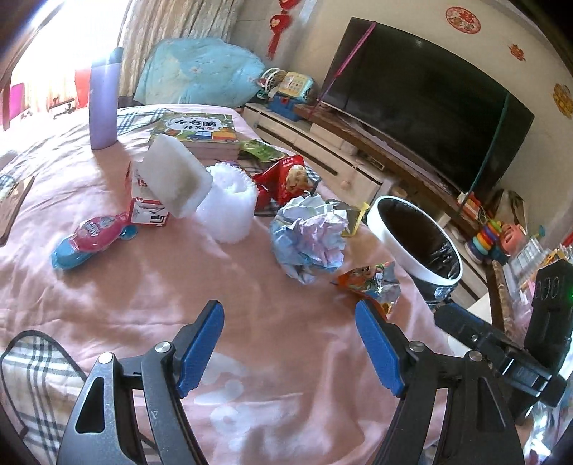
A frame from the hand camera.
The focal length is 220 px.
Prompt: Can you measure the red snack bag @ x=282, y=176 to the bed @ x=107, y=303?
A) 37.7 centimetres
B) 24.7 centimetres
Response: B)

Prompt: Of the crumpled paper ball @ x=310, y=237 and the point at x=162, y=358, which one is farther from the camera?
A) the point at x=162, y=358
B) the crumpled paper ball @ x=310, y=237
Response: B)

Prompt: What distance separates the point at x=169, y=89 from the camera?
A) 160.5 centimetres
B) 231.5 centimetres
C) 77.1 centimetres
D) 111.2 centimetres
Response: D)

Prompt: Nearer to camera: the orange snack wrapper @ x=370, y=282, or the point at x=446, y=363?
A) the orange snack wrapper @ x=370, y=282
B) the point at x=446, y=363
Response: B)

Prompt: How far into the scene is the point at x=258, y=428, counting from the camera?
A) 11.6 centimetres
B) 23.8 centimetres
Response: A)

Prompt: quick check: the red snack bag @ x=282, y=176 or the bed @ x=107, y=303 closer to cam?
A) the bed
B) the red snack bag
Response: A)

